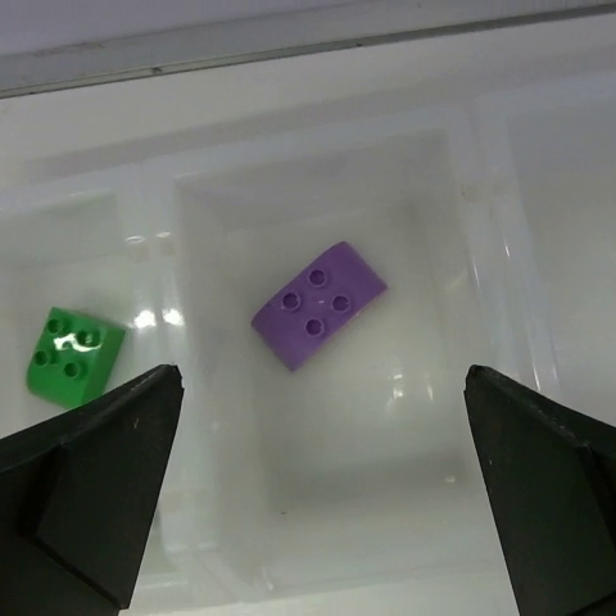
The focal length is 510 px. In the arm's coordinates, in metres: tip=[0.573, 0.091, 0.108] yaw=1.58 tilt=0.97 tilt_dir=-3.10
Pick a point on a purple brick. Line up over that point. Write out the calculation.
Purple brick: at (338, 285)
Where the gripper would land: (335, 372)
Gap right in the image ≈ 0.002 m
Gap up in the image ≈ 0.040 m
Image right, in the arm's axes = (cos(yaw), sin(yaw)) = (cos(1.58), sin(1.58)) = (-0.009, 1.000)
Image up, in the arm's axes = (-sin(yaw), cos(yaw)) = (-1.000, -0.009)
Move = gap right × image right + gap up × image up = 0.002 × (-0.009, 1.000) + 0.040 × (-1.000, -0.009) = (-0.040, 0.002) m
New position = tip + move = (0.573, 0.091) + (-0.040, 0.002) = (0.533, 0.093) m
Length of the move = √((-0.040)² + 0.002²) = 0.040 m
Already lined up (within 0.02 m)? 0.040 ≥ 0.02, so no
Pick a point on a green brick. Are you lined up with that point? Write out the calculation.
Green brick: at (77, 345)
Where the gripper would land: (335, 372)
Gap right in the image ≈ -0.120 m
Gap up in the image ≈ 0.013 m
Image right, in the arm's axes = (cos(yaw), sin(yaw)) = (cos(1.58), sin(1.58)) = (-0.009, 1.000)
Image up, in the arm's axes = (-sin(yaw), cos(yaw)) = (-1.000, -0.009)
Move = gap right × image right + gap up × image up = -0.120 × (-0.009, 1.000) + 0.013 × (-1.000, -0.009) = (-0.012, -0.120) m
New position = tip + move = (0.573, 0.091) + (-0.012, -0.120) = (0.561, -0.029) m
Length of the move = √((-0.012)² + (-0.120)²) = 0.121 m
Lined up (within 0.02 m)? 0.121 ≥ 0.02, so no
